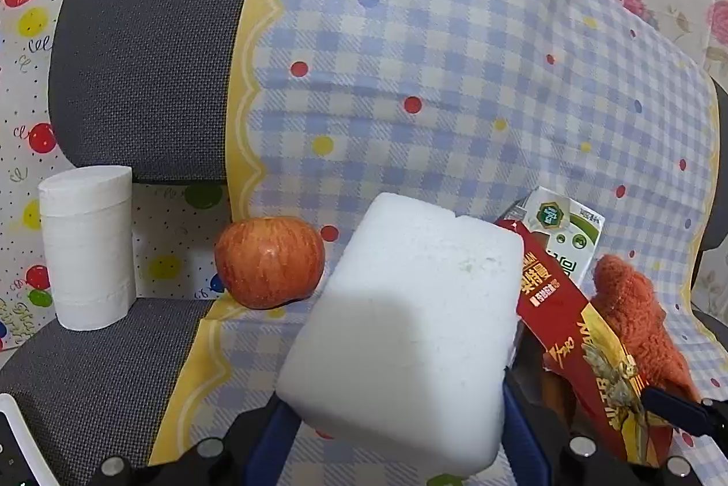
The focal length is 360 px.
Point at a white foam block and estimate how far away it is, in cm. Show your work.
Pixel: (403, 329)
Endpoints: (318, 299), (508, 363)
Apparent span = √((508 − 318)² + (363 − 299)²) = 200 px
Physical span ≈ 6.4 cm
Depth = focal length × physical span / apparent span = 360 × 6.4 / 200 = 11.5 cm
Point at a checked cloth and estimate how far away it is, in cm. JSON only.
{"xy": [397, 75], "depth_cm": 21.5}
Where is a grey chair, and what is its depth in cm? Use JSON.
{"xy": [149, 34], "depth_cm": 15.6}
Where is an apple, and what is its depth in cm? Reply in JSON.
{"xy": [270, 262], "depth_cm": 22.2}
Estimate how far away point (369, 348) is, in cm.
10.3
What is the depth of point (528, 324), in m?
0.190
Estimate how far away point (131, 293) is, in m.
0.210
